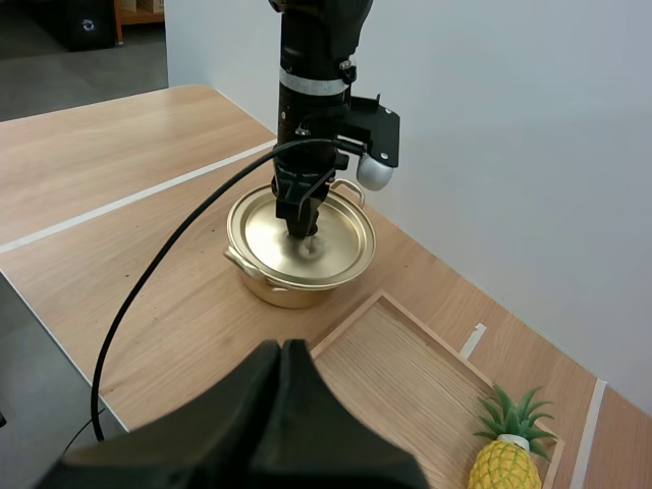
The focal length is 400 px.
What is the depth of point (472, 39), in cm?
44.0
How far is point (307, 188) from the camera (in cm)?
35.4
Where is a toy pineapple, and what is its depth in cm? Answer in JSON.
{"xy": [504, 466], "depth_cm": 34.5}
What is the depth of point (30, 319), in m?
1.088
